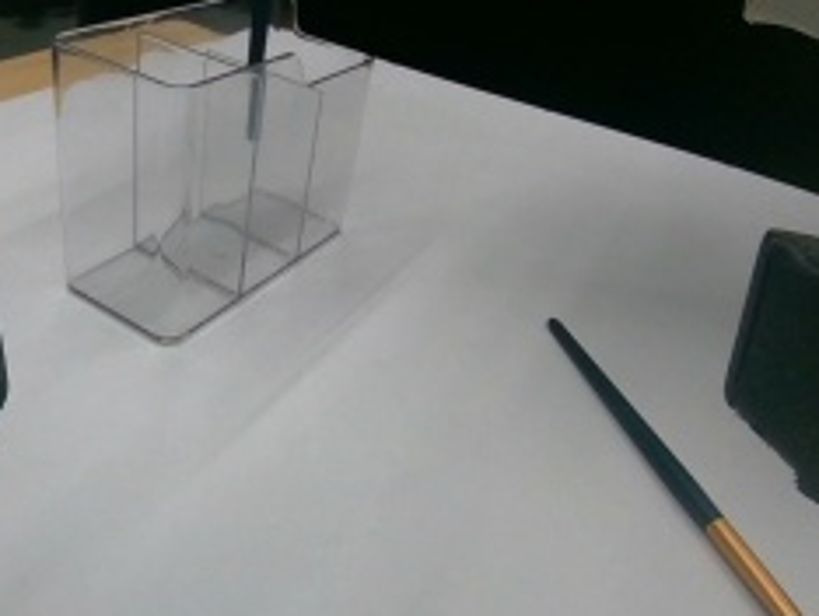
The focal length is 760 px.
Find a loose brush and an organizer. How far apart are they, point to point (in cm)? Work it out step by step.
Loose brush: at (673, 474), depth ≈ 25.7 cm
Organizer: at (208, 183), depth ≈ 26.2 cm
Offset across the image ≈ 18.7 cm
Depth offset = 26.2 - 25.7 = 0.5 cm
Straight-line distance = sqrt(offset across the image^2 + depth offset^2) = sqrt(18.7^2 + 0.5^2) = 18.7 cm
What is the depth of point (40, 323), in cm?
29.0
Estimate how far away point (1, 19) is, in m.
2.477
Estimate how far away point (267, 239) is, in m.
0.314
